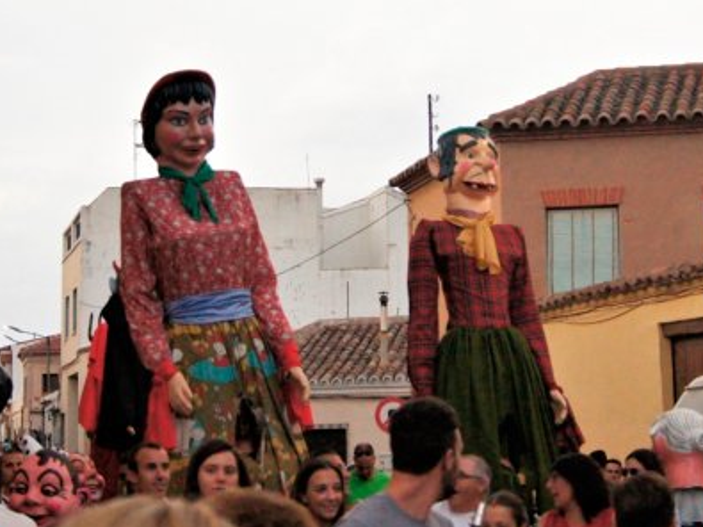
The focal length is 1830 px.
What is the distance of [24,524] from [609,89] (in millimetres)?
26662

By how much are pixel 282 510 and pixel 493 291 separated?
509cm

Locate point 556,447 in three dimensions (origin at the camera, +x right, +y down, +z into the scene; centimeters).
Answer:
(99, 89, 886)

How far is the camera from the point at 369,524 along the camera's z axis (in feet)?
17.5

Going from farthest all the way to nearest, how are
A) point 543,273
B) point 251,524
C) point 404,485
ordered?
point 543,273
point 404,485
point 251,524

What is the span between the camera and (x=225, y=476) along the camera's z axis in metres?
6.68

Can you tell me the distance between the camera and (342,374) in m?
38.9

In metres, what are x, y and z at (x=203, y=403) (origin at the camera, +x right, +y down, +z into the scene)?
(-0.64, 0.60, 7.92)

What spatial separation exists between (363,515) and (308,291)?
4523cm

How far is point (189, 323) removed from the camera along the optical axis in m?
8.00

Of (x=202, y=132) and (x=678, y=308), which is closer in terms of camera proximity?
(x=202, y=132)

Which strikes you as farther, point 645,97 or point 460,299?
point 645,97

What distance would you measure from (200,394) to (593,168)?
2273cm

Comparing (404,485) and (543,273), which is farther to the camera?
(543,273)

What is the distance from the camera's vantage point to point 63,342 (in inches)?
2445

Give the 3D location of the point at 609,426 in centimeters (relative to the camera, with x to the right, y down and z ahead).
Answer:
(348, 220, 2463)

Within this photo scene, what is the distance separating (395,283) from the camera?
48.6m

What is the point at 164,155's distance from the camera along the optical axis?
26.6ft

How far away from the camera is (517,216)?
30178mm

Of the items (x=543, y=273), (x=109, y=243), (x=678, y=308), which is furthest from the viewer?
(x=109, y=243)

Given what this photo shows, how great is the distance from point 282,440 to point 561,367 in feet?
59.6

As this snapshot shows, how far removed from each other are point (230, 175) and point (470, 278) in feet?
4.46

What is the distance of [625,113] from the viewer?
2984 centimetres
